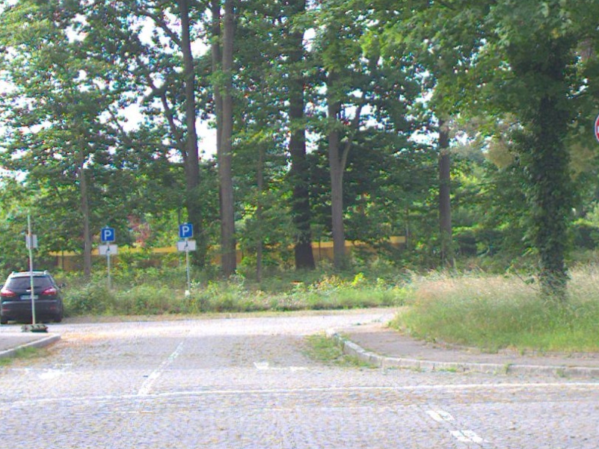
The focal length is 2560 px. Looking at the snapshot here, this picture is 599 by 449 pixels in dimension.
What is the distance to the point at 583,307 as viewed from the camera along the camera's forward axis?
123 ft

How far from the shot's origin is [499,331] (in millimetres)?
39033

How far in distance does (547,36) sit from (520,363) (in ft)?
16.5

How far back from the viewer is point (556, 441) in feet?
65.8

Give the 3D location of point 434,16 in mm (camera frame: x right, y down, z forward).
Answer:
(2153, -3288, 40851)

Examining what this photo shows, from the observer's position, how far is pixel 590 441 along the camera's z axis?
20.0 meters

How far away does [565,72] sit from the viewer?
39762mm

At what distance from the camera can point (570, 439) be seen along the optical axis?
20.2m

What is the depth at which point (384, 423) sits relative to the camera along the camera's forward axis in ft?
74.6

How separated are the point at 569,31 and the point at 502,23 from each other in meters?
2.48

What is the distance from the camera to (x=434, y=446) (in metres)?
19.8

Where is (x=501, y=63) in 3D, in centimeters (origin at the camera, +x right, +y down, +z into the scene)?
(323, -255, 4112)

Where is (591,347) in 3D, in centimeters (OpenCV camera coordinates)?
(401, 167, 3512)

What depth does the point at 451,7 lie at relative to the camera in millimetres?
39937
